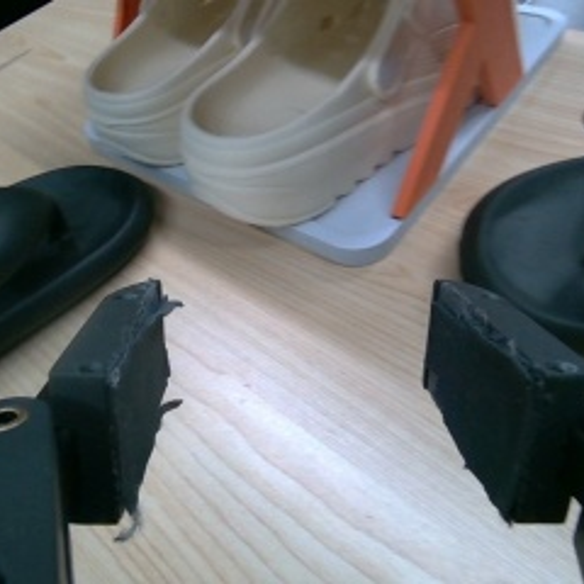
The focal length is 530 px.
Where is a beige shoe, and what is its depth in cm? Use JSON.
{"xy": [283, 156], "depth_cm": 24.5}
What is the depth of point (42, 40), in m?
0.50
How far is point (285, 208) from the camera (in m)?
0.26
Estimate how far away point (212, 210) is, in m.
0.31
